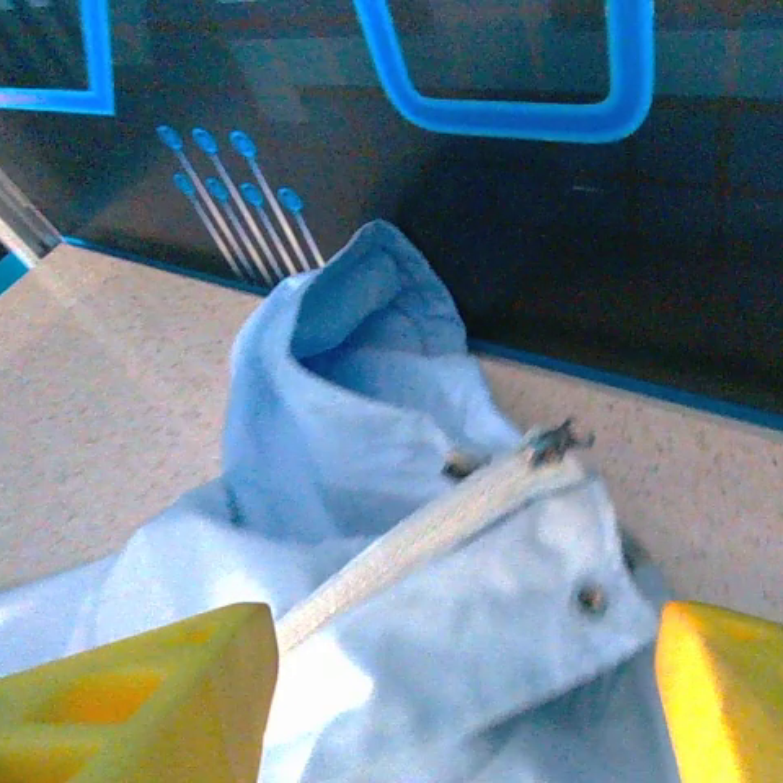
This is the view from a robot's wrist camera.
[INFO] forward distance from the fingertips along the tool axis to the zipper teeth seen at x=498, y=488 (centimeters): 8.9
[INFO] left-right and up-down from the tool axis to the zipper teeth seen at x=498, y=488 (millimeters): 11 right, 35 down
